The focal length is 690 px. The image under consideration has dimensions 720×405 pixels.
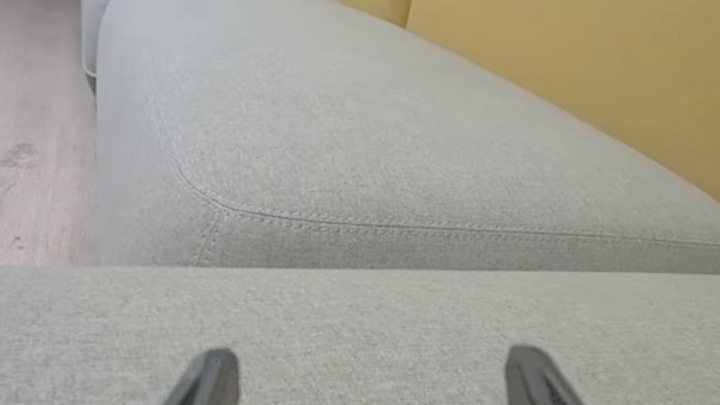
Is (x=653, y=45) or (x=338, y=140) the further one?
(x=653, y=45)

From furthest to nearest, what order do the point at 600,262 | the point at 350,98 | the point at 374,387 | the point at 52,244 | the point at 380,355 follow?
the point at 52,244 > the point at 350,98 > the point at 600,262 > the point at 380,355 > the point at 374,387

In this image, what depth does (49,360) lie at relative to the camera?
18.7 cm

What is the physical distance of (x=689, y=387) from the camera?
0.23 metres

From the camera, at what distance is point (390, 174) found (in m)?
0.50

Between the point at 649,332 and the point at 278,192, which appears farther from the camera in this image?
the point at 278,192

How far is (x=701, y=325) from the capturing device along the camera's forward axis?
11.68 inches

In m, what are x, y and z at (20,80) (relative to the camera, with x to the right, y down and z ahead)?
(-0.840, -0.297, 1.760)

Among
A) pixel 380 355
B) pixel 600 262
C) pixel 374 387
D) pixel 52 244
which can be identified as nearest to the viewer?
pixel 374 387

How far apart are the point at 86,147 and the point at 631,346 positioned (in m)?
1.34

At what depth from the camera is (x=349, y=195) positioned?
47.3 centimetres

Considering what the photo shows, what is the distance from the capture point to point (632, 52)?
0.90 meters

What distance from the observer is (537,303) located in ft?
0.95

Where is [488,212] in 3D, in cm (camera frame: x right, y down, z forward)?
(9.3, 0.8, 50.6)

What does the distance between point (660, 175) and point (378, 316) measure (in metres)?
0.51

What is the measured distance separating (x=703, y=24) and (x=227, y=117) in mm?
559

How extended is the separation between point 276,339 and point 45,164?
47.81 inches

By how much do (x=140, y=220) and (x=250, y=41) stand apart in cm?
36.0

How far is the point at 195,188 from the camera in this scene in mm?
471

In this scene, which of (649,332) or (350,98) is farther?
(350,98)

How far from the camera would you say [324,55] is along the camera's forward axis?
778 mm

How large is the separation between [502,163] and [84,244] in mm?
707

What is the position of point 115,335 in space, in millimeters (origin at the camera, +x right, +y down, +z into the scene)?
(-74, 40, 206)
